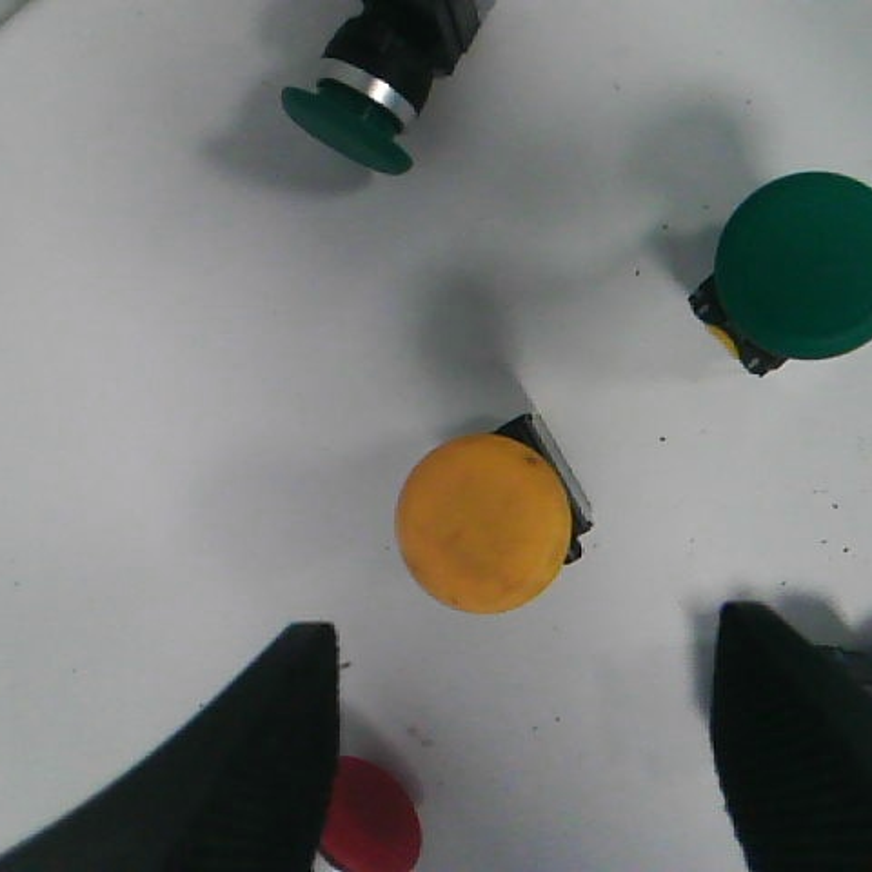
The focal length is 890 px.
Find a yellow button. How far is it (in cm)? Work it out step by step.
Position in the image: (485, 516)
Edge pixels: (484, 435), (484, 613)
Span in the image = 613 - 435 = 178 px
True span ≈ 3.8 cm
Depth = focal length × true span / span in the image = 890 × 3.8 / 178 = 19.0 cm
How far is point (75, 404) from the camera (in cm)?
28.7
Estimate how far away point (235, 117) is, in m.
0.28
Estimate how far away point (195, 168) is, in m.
0.28
